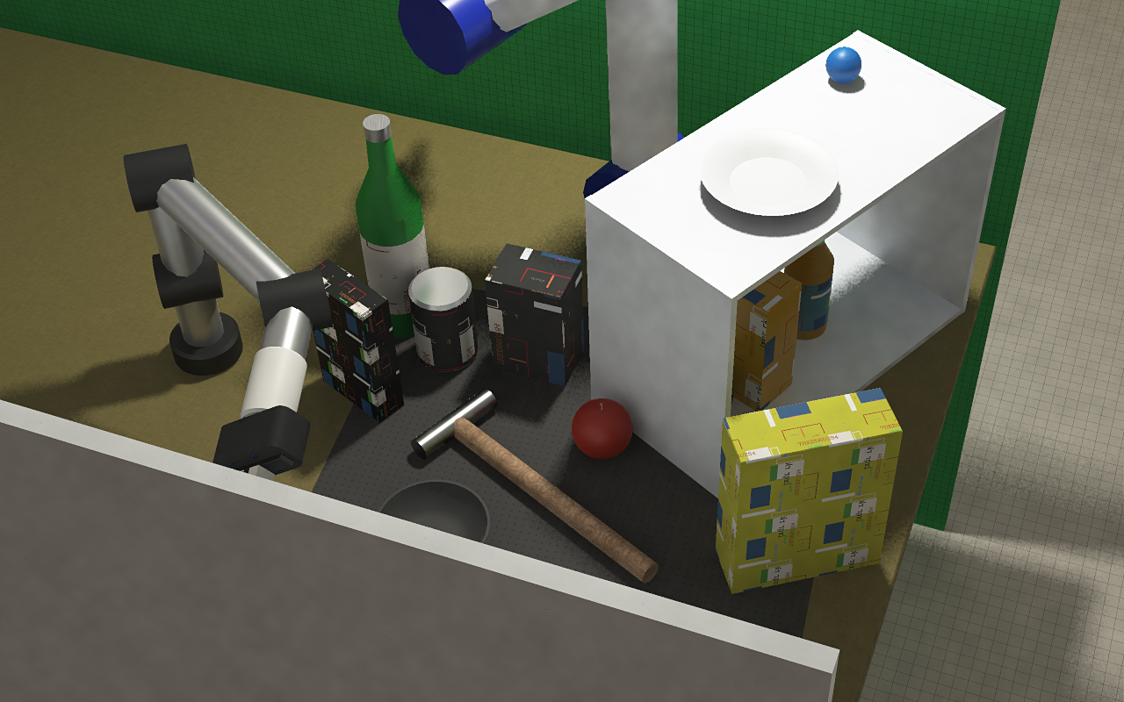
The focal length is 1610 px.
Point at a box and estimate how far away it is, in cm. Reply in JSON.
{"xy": [536, 313], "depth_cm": 183.2}
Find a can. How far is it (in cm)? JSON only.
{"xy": [443, 318], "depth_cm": 185.9}
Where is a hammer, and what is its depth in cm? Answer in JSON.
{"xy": [529, 481], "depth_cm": 177.2}
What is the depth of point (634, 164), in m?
1.921
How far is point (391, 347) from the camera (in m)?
1.816
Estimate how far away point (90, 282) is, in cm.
206.0
